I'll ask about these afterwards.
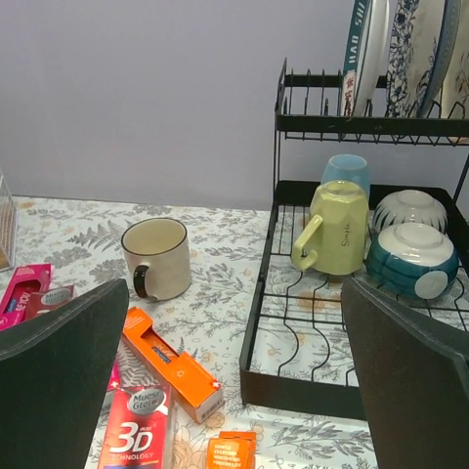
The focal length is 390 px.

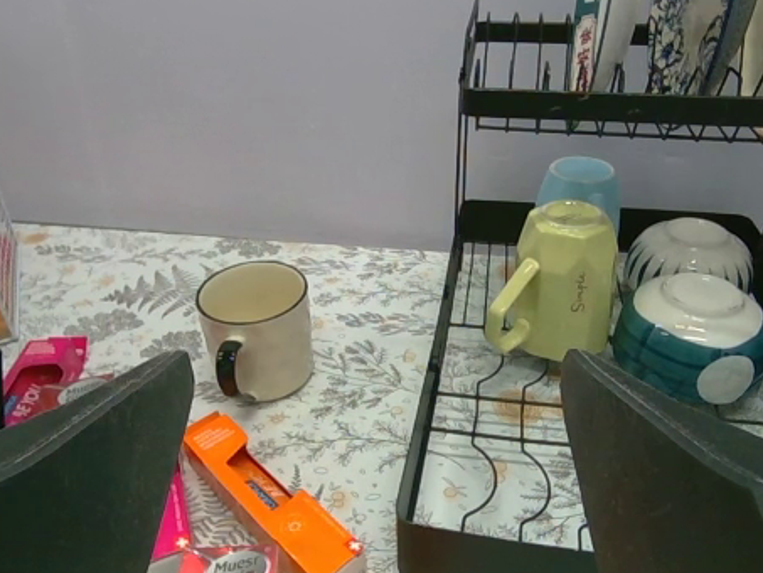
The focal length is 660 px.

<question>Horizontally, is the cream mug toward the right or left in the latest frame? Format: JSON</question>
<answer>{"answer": "left"}</answer>
